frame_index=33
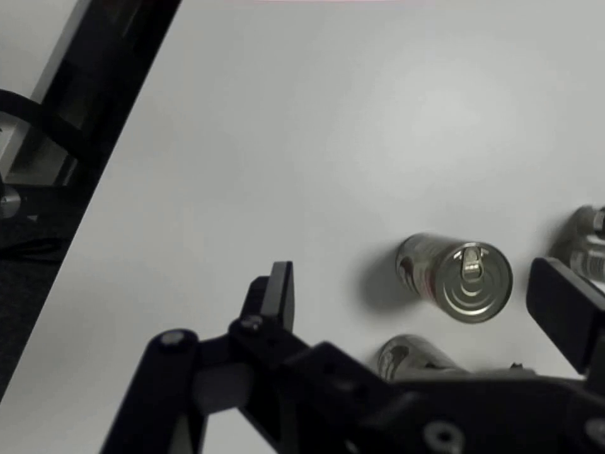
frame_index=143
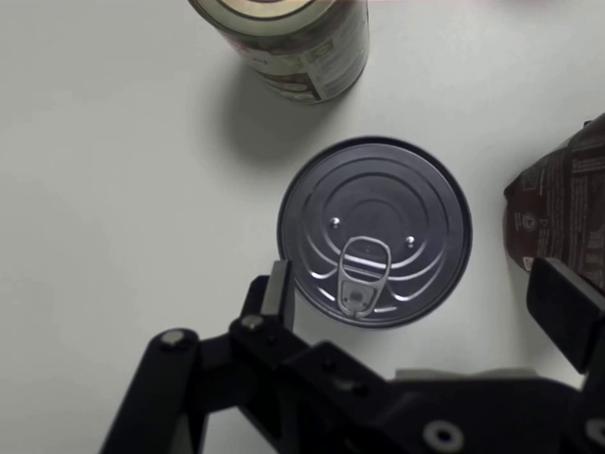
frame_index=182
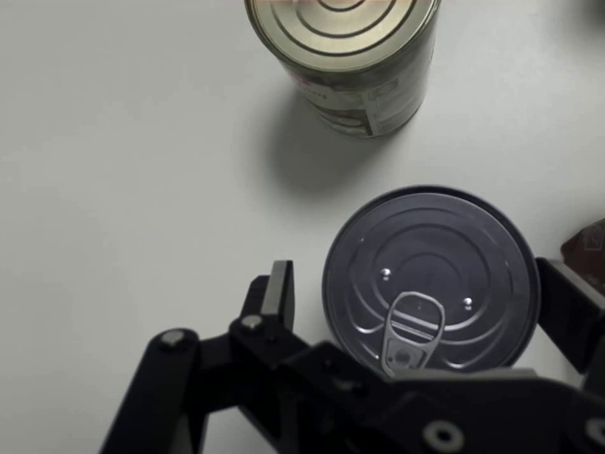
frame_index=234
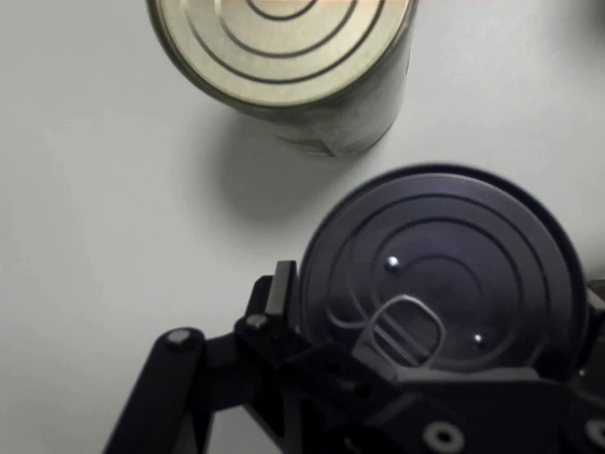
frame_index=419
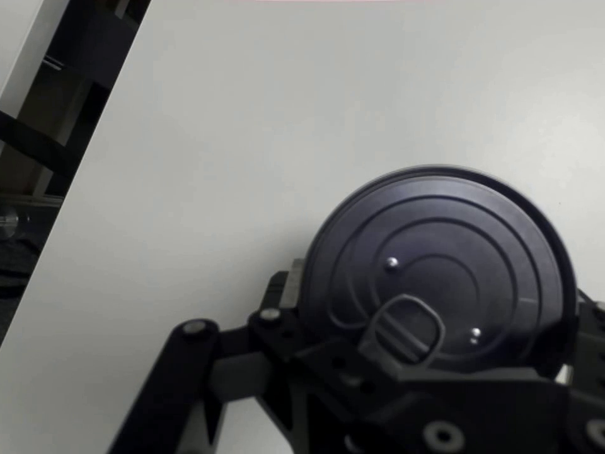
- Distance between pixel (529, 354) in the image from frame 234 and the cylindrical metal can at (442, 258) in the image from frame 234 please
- About 1.5 inches
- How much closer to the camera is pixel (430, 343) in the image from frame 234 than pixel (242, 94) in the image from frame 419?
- 8.7 inches
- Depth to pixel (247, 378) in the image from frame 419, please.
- About 4.5 inches
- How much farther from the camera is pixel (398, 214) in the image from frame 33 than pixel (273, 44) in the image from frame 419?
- 4.7 inches
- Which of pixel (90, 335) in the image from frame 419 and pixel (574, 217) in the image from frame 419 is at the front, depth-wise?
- Pixel (574, 217) in the image from frame 419
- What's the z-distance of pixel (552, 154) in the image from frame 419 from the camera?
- About 12.4 inches
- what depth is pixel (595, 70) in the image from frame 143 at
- About 9.4 inches
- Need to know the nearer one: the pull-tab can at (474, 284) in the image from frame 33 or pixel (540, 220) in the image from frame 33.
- The pull-tab can at (474, 284) in the image from frame 33
